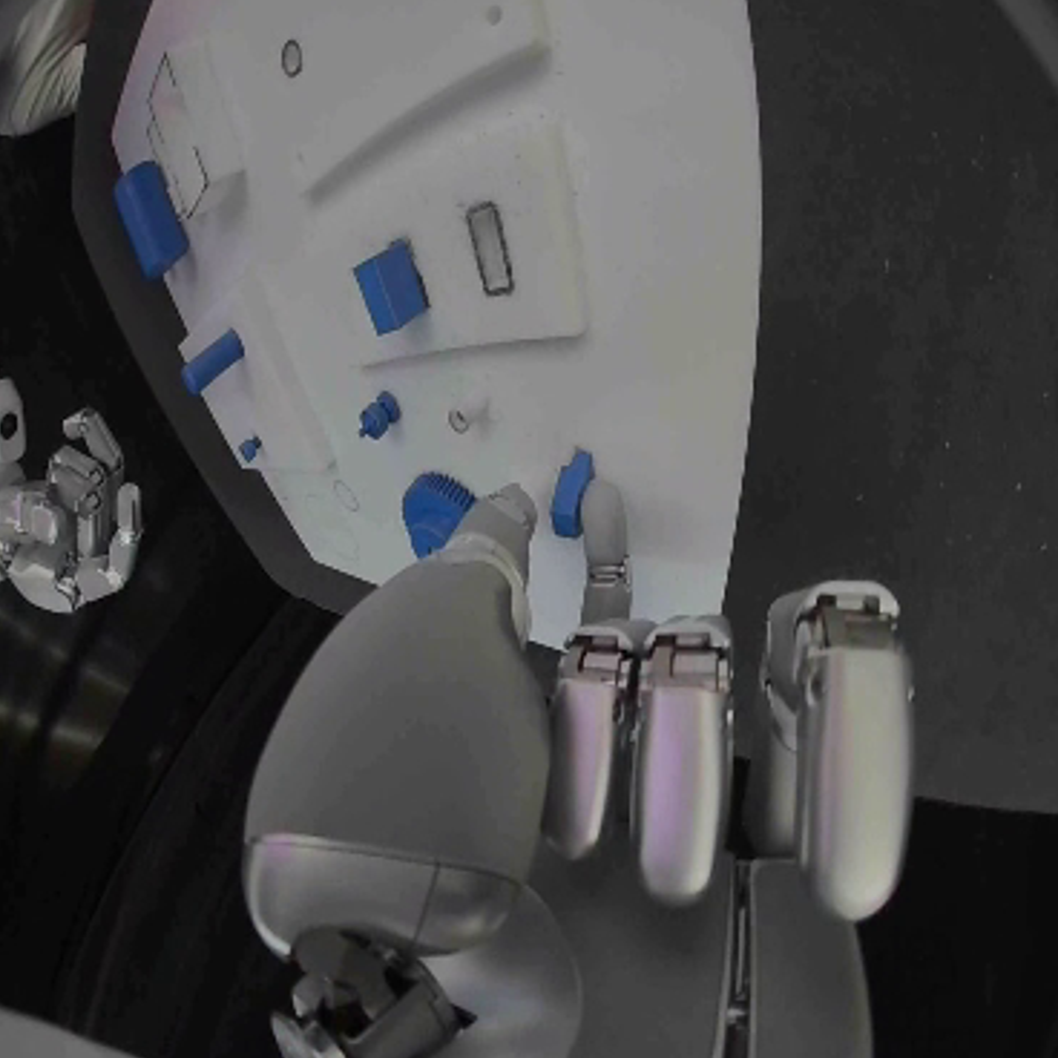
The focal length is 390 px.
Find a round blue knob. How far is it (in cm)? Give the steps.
Location: (432, 507)
Edges: (412, 538), (453, 478)
Size in pixels = sqrt((453 - 412)^2 + (538 - 478)^2) = 73 px
Physical size: about 3.5 cm
Distance from the camera = focal length * physical size / size in pixels = 390 * 3.5 / 73 = 18.7 cm
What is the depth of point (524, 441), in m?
0.15
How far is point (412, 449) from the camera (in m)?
0.19
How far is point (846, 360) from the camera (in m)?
0.08
